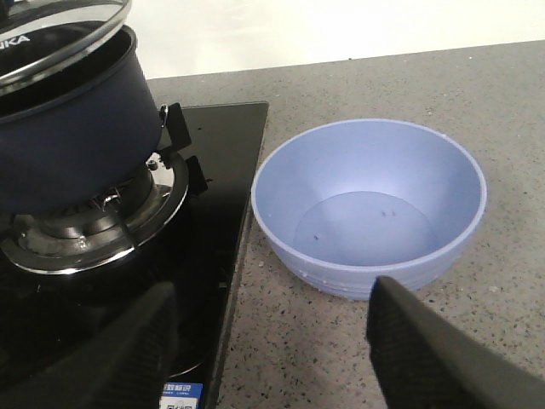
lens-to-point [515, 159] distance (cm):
38
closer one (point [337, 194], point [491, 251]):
point [491, 251]
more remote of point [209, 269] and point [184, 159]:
point [184, 159]
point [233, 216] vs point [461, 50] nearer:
point [233, 216]
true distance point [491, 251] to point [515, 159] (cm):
12
